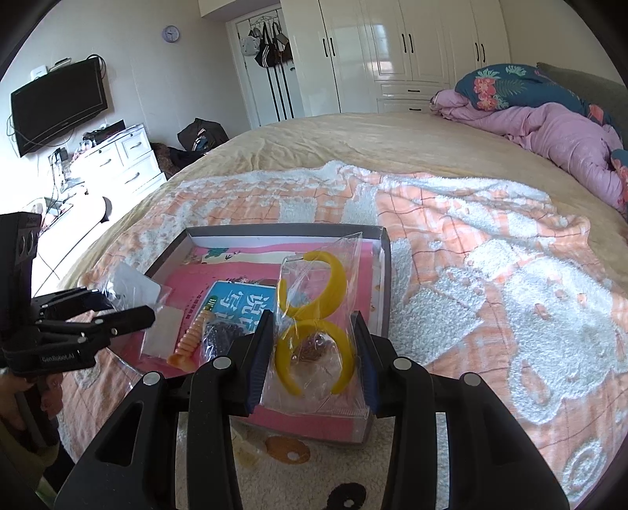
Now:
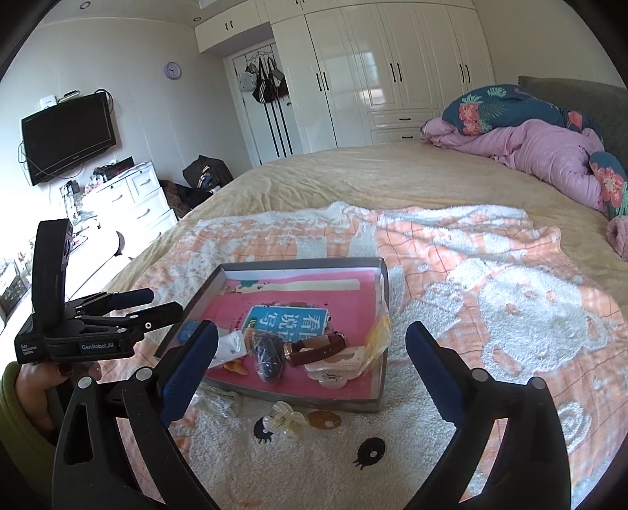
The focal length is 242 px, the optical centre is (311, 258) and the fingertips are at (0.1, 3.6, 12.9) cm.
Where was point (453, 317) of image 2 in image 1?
[474, 316]
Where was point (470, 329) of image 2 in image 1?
[494, 336]
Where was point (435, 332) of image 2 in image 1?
[451, 337]
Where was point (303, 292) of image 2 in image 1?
[279, 266]
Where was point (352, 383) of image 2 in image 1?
[330, 403]
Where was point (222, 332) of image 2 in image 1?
[175, 313]
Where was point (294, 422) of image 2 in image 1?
[244, 451]
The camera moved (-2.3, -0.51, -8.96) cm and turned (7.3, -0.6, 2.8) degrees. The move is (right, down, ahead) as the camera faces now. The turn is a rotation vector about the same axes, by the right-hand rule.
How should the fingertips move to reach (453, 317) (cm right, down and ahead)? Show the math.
In image 1: (474, 316)
Lens distortion: too large to triangulate
Depth by eye: about 27.0 cm
Right of the camera: about 18.6 cm
Down from the camera: about 7.7 cm
From the fingertips = (right, down, depth) - fingertips = (18.6, 7.7, 27.0) - (0.1, 3.6, 12.9) = (18.5, 4.1, 14.1) cm
If I closed now, would that point be between the fingertips? no
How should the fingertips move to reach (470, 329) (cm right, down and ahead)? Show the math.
In image 1: (494, 336)
Lens distortion: too large to triangulate
Depth by eye: about 24.6 cm
Right of the camera: about 19.9 cm
Down from the camera: about 9.0 cm
From the fingertips = (right, down, depth) - fingertips = (19.9, 9.0, 24.6) - (0.1, 3.6, 12.9) = (19.8, 5.4, 11.7) cm
If I closed now, would that point be between the fingertips? no
